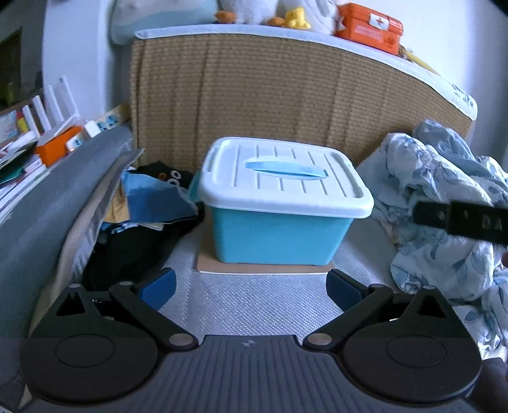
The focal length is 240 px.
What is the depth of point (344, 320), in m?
0.067
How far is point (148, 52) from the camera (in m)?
0.442
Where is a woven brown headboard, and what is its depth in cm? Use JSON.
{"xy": [285, 95], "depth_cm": 52.3}
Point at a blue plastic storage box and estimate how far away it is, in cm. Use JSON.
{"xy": [279, 238], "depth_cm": 36.7}
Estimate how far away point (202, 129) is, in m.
0.557
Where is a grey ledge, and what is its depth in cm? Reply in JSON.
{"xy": [47, 206], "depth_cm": 26.0}
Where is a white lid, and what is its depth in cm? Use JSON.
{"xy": [282, 177], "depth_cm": 35.6}
